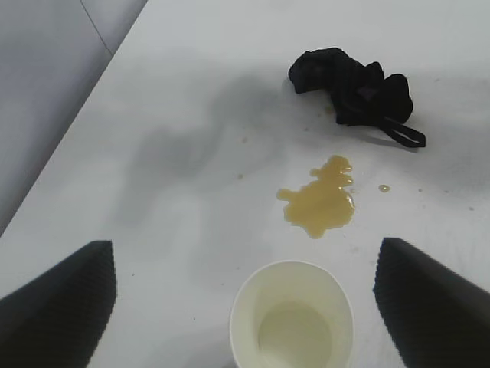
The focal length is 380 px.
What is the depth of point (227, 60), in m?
0.427
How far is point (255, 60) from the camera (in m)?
0.422
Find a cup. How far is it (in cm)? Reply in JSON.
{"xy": [292, 320], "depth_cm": 28.0}
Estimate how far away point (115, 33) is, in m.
0.473
